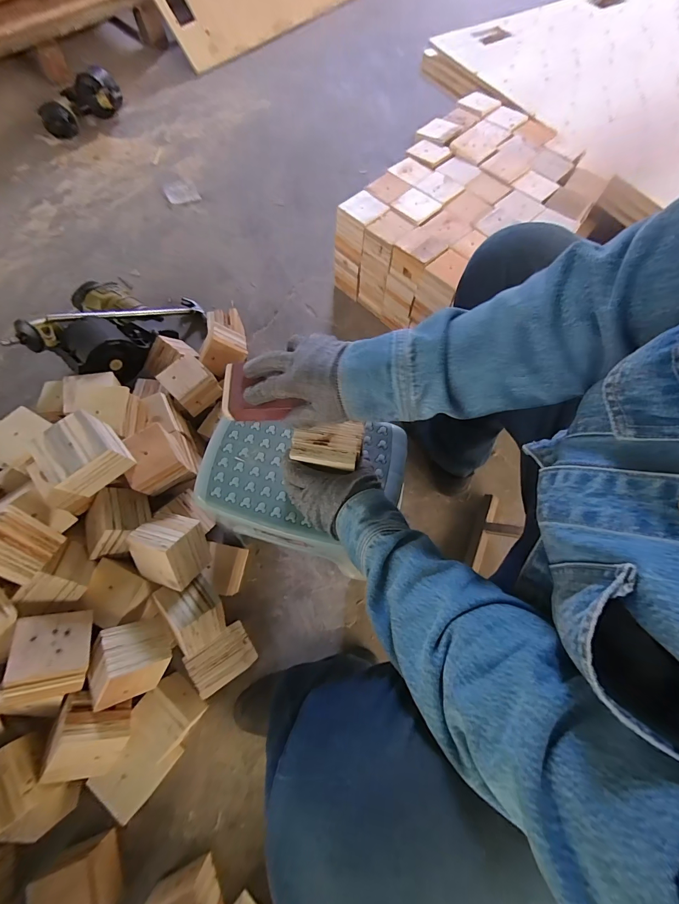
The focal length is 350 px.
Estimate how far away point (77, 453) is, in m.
0.54
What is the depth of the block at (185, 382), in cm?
80.2
